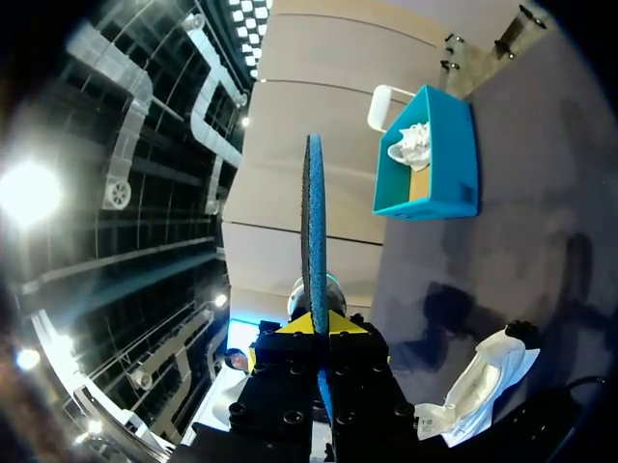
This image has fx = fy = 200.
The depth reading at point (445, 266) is 17.6 inches.
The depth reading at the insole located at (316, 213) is 3.7 inches.
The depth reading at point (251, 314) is 78.3 inches.
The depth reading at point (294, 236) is 65.8 inches.
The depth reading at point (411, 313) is 22.4 inches.
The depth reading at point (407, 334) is 22.0 inches.
